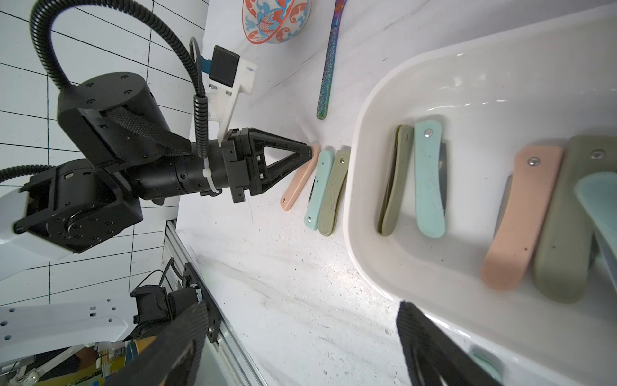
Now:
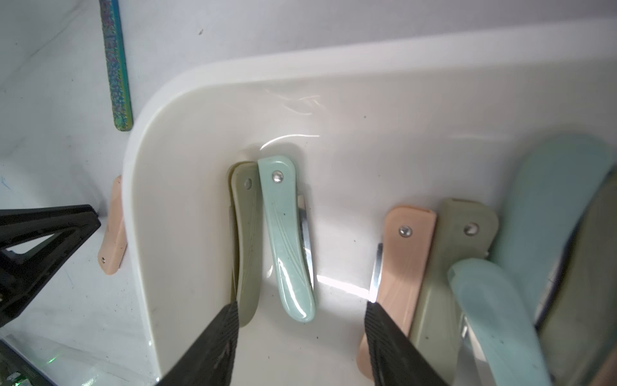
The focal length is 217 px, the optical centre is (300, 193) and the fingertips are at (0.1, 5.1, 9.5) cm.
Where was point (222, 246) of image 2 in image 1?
[381, 176]
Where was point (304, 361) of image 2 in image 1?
[430, 271]
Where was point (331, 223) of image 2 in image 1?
[465, 165]
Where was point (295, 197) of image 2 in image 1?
[440, 145]
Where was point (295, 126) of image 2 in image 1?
[446, 99]
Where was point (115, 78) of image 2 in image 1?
[324, 90]
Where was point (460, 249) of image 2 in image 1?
[587, 169]
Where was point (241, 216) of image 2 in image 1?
[399, 157]
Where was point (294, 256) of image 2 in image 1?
[433, 186]
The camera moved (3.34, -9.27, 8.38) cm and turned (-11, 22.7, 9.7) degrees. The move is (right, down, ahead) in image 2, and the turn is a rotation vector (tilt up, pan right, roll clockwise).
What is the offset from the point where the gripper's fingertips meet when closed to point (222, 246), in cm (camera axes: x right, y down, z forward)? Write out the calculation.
Same point in image 1: (381, 176)
Lens distortion: small
With the camera's turn undone = (381, 176) rotated by (11, -22.7, -9.7) degrees = (286, 129)
Parallax in y = 129 - 246 = -117 px
Pixels from centre = 129 - 193 = -64 px
Depth = (focal length * move down - pixels from centre * move ahead) / parallax = (217 * (-9.27) - (-64) * 8.38) / (-117) = (-2011.59 - (-536.32)) / (-117) = -1475.27 / (-117) = 12.6 cm
Right of the camera ≈ -4.6 cm
Down from the camera ≈ 2.9 cm
Offset = (right, down, depth) - fingertips = (-4.6, 2.9, 12.6) - (0.1, 5.1, 9.5) = (-4.7, -2.2, 3.1) cm
Between the fingers? no
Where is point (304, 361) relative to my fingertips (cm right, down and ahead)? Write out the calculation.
Same point in image 1: (430, 271)
Lens distortion: small
With the camera's turn undone = (430, 271) rotated by (11, -22.7, -9.7) degrees = (335, 207)
Parallax in y = 207 - 361 = -154 px
Pixels from centre = 207 - 193 = 14 px
Depth = (focal length * move down - pixels from centre * move ahead) / parallax = (217 * (-9.27) - 14 * 8.38) / (-154) = (-2011.59 - 117.32) / (-154) = -2128.91 / (-154) = 13.8 cm
Right of the camera ≈ 0.2 cm
Down from the camera ≈ 10.0 cm
Offset = (right, down, depth) - fingertips = (0.2, 10.0, 13.8) - (0.1, 5.1, 9.5) = (0.1, 4.9, 4.3) cm
Between the fingers? no
